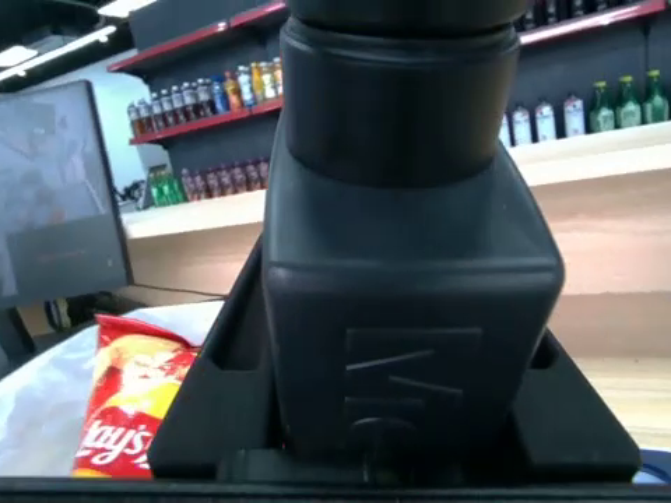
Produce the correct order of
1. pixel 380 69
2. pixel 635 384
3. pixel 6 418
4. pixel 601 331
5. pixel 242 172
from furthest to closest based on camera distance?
pixel 242 172 > pixel 601 331 > pixel 635 384 > pixel 6 418 > pixel 380 69

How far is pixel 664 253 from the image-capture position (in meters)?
0.452

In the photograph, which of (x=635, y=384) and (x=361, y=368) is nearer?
(x=361, y=368)

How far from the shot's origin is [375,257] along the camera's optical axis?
0.183ft

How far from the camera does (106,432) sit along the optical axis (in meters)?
0.217

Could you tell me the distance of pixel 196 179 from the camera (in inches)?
76.16

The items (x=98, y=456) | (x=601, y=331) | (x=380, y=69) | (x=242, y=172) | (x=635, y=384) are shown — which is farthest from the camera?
(x=242, y=172)

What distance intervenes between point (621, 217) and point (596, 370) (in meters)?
0.164

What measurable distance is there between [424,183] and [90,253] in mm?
639

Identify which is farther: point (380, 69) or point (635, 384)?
point (635, 384)

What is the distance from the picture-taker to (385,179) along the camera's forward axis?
6.3cm

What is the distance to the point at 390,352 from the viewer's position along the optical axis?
61mm

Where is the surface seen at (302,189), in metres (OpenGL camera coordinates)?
(-0.005, 0.009, -0.065)

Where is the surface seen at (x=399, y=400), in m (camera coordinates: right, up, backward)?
(0.009, -0.022, -0.067)

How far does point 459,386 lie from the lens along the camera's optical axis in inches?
2.57

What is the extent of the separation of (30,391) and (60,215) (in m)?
0.390

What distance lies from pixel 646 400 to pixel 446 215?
37.6cm

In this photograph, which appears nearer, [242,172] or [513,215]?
[513,215]

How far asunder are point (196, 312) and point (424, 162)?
33.1 centimetres

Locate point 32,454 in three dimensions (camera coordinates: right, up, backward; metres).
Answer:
(-0.193, -0.130, -0.290)

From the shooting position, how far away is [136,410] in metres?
0.226

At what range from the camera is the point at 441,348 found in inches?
2.38

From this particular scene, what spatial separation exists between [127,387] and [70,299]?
646 mm
